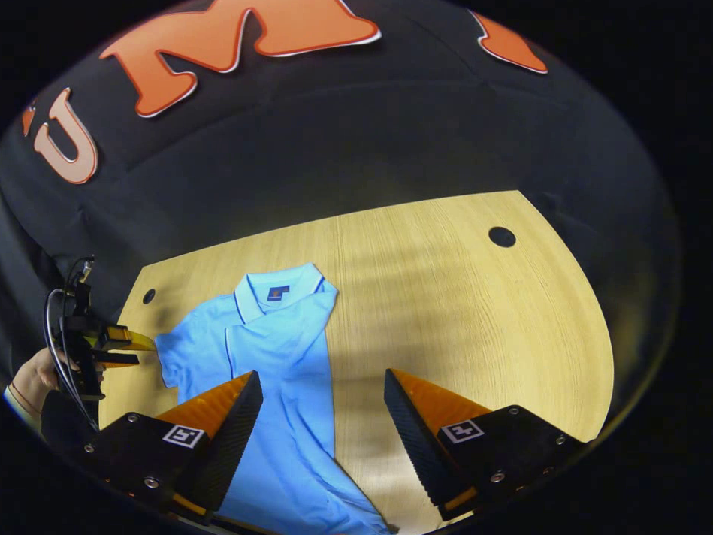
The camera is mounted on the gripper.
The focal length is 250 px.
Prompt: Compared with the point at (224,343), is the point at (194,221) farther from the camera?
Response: yep

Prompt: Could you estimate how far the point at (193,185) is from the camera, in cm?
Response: 34.9 centimeters

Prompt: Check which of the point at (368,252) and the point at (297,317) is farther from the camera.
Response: the point at (368,252)

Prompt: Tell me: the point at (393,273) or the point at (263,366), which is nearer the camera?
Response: the point at (263,366)

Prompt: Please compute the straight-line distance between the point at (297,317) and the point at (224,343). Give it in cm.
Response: 14.9 centimeters

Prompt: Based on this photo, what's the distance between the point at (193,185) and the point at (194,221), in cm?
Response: 12.7 centimeters

